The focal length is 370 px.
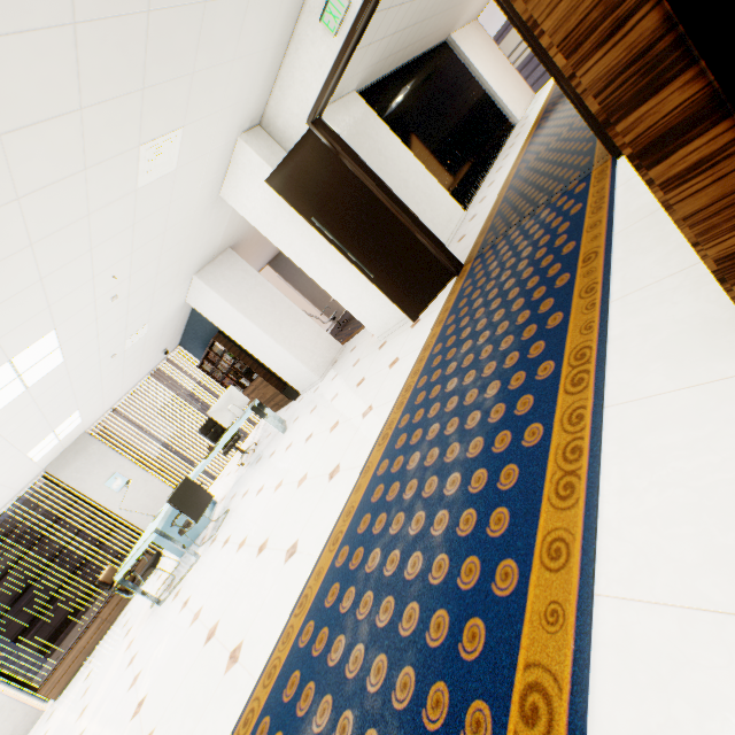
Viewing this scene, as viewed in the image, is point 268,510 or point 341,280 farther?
point 341,280

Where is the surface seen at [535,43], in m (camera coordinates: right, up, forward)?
(1.35, 2.60, 2.94)

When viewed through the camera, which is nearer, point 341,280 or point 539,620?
point 539,620

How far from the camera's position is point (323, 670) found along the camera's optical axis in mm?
1794

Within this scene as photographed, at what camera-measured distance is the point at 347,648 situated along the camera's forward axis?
1.77 metres

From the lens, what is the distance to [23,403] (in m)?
4.59

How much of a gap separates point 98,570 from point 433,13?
66213mm

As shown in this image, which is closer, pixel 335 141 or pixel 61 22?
pixel 61 22

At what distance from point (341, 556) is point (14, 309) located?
3.41 m

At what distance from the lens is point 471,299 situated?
371cm

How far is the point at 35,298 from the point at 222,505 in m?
4.56

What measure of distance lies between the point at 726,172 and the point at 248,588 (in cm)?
383

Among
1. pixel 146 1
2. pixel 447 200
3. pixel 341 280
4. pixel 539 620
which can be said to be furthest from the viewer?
pixel 447 200

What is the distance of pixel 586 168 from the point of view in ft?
12.1

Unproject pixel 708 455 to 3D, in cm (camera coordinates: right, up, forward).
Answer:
(105, -27, 114)

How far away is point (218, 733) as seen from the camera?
2.12 m

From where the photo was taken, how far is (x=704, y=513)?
1.04m

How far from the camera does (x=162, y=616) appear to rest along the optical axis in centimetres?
474

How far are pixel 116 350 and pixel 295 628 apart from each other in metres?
5.65

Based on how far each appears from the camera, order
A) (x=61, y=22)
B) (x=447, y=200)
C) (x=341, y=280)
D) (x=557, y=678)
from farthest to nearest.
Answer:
(x=447, y=200) > (x=341, y=280) > (x=61, y=22) > (x=557, y=678)

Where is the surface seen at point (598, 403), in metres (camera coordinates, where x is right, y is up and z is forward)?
(1.00, -0.16, 1.58)

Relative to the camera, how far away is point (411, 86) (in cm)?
823

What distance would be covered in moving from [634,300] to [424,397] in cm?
156
